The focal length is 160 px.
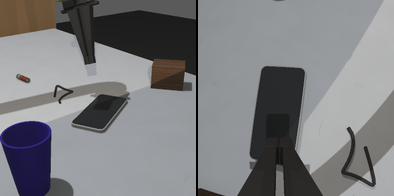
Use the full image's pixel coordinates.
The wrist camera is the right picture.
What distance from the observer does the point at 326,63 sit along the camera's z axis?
237 mm

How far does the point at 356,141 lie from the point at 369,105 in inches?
2.20

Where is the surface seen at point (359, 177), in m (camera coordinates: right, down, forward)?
(0.097, 0.117, 0.202)

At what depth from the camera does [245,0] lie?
284mm

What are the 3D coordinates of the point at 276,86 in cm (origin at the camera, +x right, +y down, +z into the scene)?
(-3.0, -1.8, 23.7)

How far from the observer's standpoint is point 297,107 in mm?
228

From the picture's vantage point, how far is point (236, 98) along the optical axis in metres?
0.26

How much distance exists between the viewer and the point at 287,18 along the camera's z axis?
0.26 meters

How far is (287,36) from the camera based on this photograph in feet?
0.83

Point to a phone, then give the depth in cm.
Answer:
[277, 106], 23.3 cm

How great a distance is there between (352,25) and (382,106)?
142 mm

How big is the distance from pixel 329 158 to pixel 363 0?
0.28 m

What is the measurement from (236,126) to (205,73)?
0.420 feet

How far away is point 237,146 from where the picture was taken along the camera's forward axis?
0.800 feet

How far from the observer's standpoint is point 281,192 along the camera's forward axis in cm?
22.2

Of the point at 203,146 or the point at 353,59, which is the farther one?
the point at 203,146
